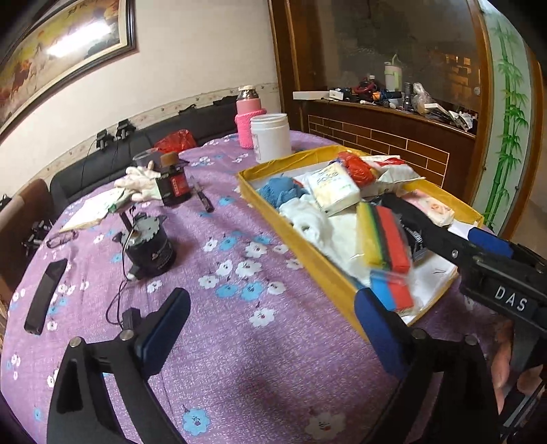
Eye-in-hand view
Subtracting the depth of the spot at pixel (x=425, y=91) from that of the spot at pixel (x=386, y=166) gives -353mm.
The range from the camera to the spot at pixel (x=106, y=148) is 1106mm.
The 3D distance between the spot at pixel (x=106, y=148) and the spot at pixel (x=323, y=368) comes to 1754mm.
